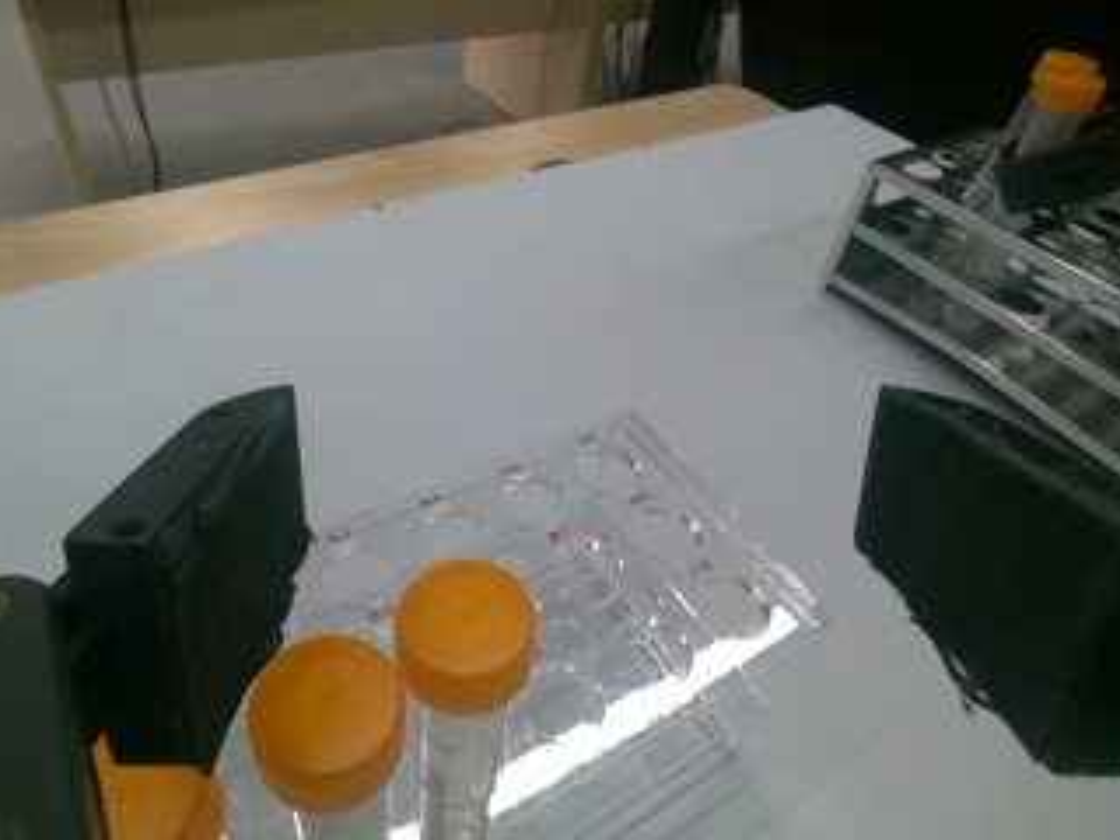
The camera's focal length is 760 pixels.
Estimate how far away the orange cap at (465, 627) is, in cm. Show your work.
Actual span: about 2.2 cm
Edges: (465, 561), (465, 712)
Span in pixels = 712 - 561 = 151 px
Distance = focal length * actual span / span in pixels = 760 * 2.2 / 151 = 11.1 cm
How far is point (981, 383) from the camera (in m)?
0.359
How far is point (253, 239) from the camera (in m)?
0.392
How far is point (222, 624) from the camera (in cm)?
7.3
